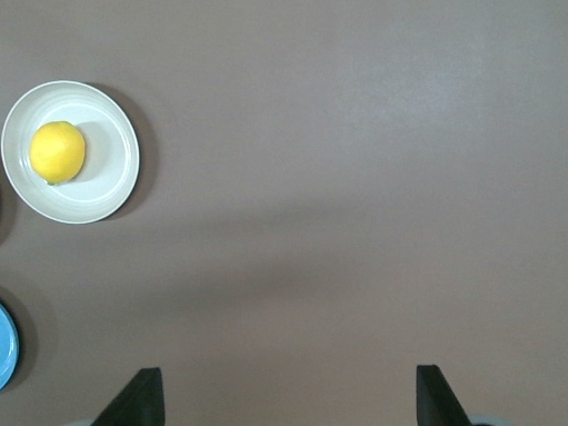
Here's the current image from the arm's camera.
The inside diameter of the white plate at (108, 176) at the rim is 0.184 m.
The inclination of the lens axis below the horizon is 78 deg.
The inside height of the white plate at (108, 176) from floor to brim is 0.018 m.
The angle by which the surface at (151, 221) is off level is 0 deg.
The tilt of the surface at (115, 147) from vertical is 86 deg.
